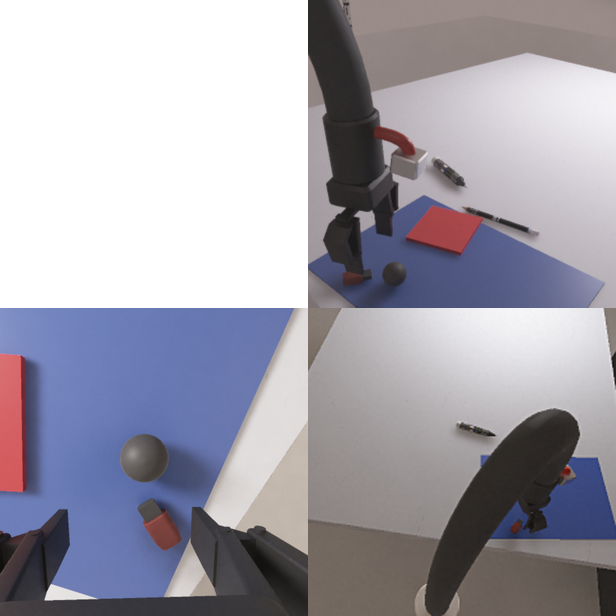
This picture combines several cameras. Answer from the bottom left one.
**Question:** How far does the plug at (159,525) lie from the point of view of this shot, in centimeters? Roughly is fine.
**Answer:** Depth: 16 centimeters.

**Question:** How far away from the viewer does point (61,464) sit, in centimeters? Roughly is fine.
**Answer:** It's roughly 16 centimeters from the lens.

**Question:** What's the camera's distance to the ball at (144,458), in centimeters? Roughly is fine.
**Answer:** Maybe 13 centimeters.

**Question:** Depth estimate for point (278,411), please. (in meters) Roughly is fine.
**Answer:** Roughly 0.17 meters from the viewpoint.

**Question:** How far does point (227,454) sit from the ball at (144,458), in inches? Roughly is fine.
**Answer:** That's roughly 3 inches.

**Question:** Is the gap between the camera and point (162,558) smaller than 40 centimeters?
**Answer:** Yes.

